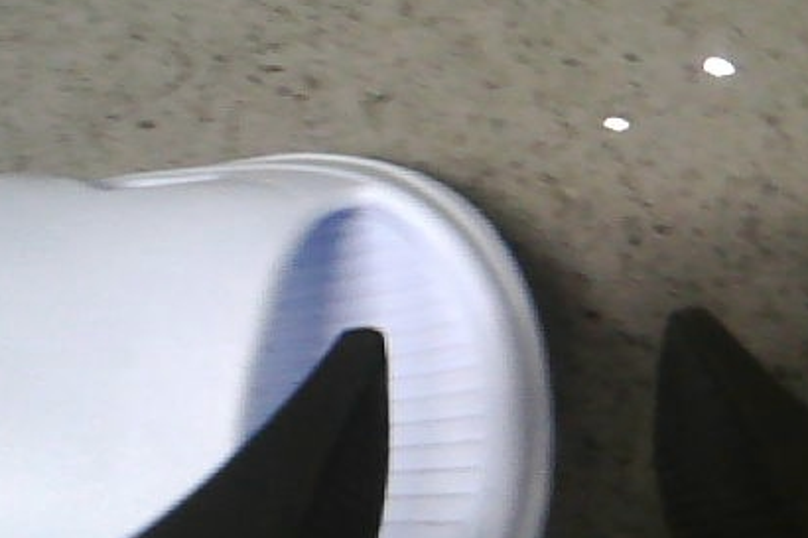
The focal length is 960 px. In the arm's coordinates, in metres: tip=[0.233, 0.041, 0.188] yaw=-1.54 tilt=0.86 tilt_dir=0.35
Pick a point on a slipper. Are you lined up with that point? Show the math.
Slipper: pixel (95, 339)
Going straight down, the gripper lands at: (665, 453)
Error right in the picture ≈ -0.088 m
Error up in the picture ≈ 0.020 m
Picture right, in the arm's axes = (cos(yaw), sin(yaw)) = (cos(-1.54), sin(-1.54)) = (0.031, -1.000)
Picture up, in the arm's axes = (-sin(yaw), cos(yaw)) = (1.000, 0.031)
Move = error right * picture right + error up * picture up = -0.088 * (0.031, -1.000) + 0.020 * (1.000, 0.031) = (0.017, 0.089) m
Target = tip + move = (0.233, 0.041) + (0.017, 0.089) = (0.250, 0.130) m
Length of the move = sqrt(0.017^2 + 0.089^2) = 0.091 m
Lined up (within 0.02 m)? 0.091 >= 0.02, so no
